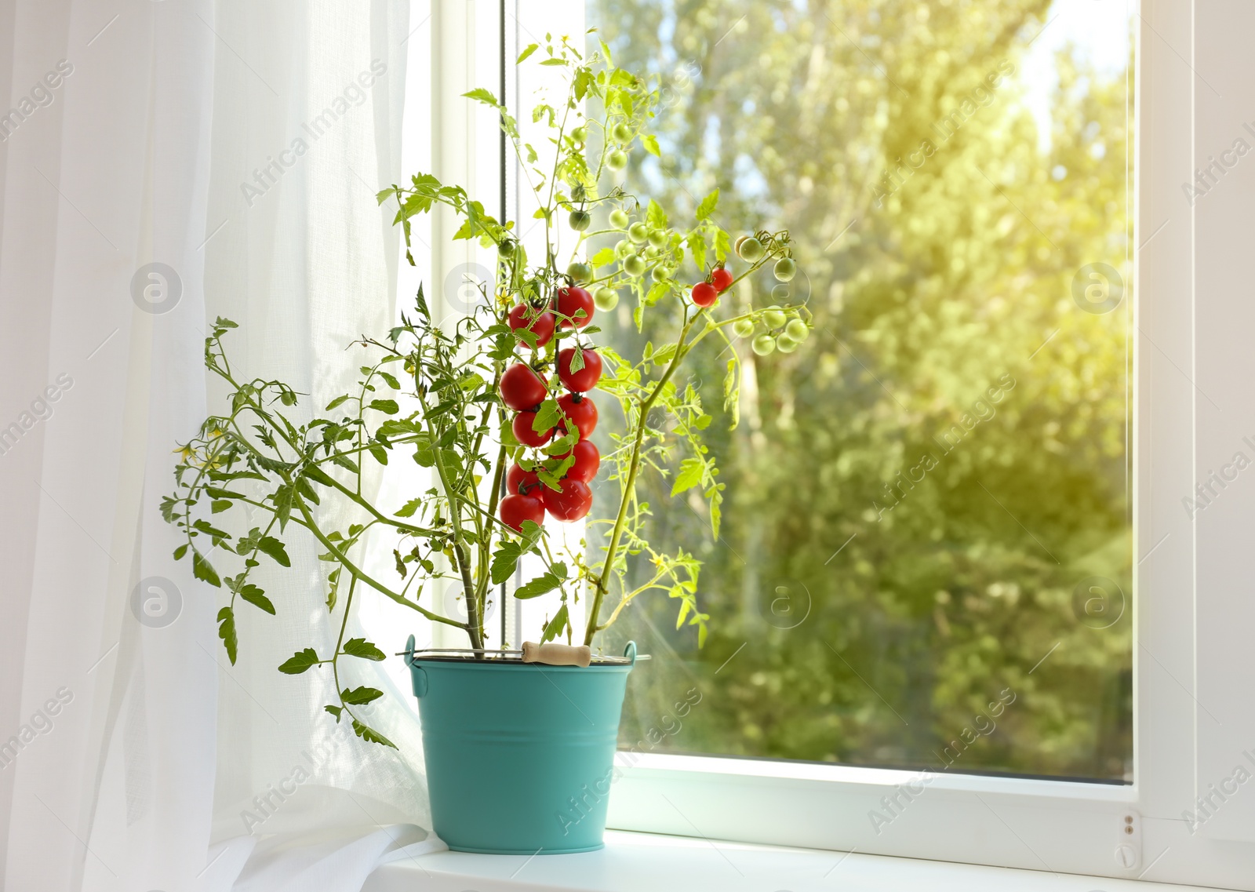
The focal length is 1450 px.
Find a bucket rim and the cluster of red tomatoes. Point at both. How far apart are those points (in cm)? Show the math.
Bucket rim: pixel (507, 657), depth ≈ 97.5 cm
Cluster of red tomatoes: pixel (571, 410), depth ≈ 92.7 cm
Gap across the image ≈ 17.1 cm
Depth gap = 97.5 − 92.7 = 4.8 cm
Distance = √(gap across the image² + depth gap²) = √(17.1² + 4.8²) = 17.8 cm
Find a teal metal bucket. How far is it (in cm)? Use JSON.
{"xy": [518, 749], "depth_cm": 93.9}
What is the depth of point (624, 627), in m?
1.100
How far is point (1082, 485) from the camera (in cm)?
98.0
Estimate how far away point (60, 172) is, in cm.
94.6
